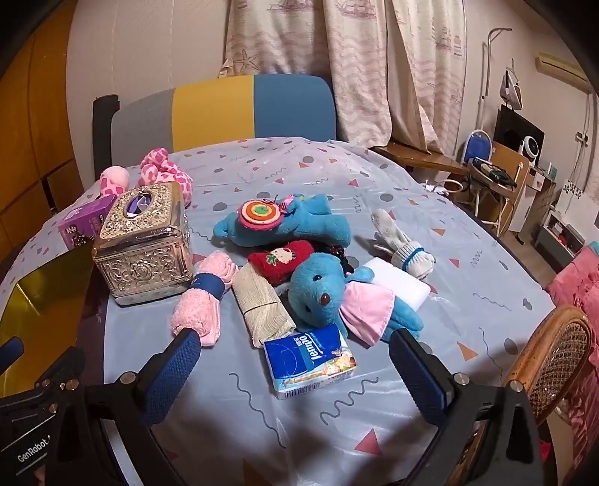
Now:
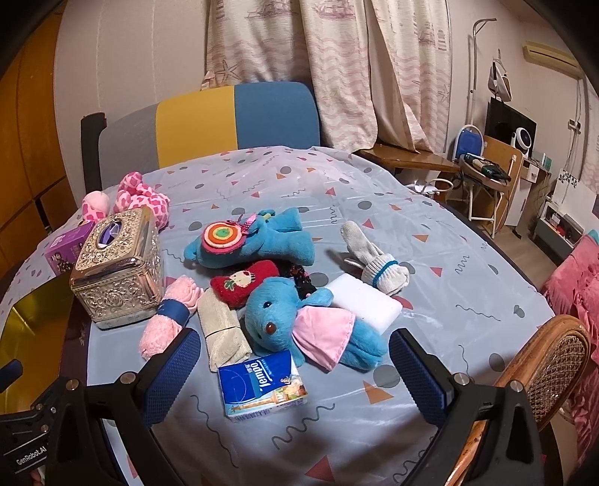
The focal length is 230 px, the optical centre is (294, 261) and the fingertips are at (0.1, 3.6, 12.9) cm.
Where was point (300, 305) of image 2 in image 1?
[347, 280]
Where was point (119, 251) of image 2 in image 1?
[154, 220]
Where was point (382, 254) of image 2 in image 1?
[410, 241]
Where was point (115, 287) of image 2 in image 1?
[145, 258]
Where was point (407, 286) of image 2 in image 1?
[431, 273]
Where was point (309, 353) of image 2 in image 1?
[353, 328]
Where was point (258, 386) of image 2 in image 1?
[309, 359]
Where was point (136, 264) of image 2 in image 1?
[172, 234]
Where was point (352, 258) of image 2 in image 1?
[381, 244]
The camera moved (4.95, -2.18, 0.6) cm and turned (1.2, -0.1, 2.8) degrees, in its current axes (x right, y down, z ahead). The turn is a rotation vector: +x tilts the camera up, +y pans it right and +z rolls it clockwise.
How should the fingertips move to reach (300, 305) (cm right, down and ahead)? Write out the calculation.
Match in image 1: (347, 280)
Lens distortion: small
Without the rotation = (347, 280) rotated by (-1.2, 0.1, -2.8) degrees = (349, 282)
Shift in x = 349 - 300 = 49 px
Pixels from centre = 349 - 294 = 55 px
Depth = (focal length * move right - pixels from centre * move ahead) / shift = (230 * 4.95 - 55 * 0.6) / 49 = (1138.5 - 33) / 49 = 1105.5 / 49 = 22.6 cm
Right of the camera = (x - centre x) * depth / focal length = (300 - 294) * 22.6 / 230 = 0.6 cm
Down from the camera = (y - centre y) * depth / focal length = (305 - 261) * 22.6 / 230 = 4.3 cm
From the fingertips = (right, down, depth) - fingertips = (0.6, 4.3, 22.6) - (0.1, 3.6, 12.9) = (0.5, 0.7, 9.7) cm
Between the fingers? no
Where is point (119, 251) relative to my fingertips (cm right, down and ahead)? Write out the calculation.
Match in image 1: (154, 220)
Lens distortion: too large to triangulate
Depth by eye ~ 21.9 cm
Right of the camera ~ -21.0 cm
Down from the camera ~ -1.2 cm
From the fingertips = (right, down, depth) - fingertips = (-21.0, -1.2, 21.9) - (0.1, 3.6, 12.9) = (-21.1, -4.8, 9.0) cm
Between the fingers? no
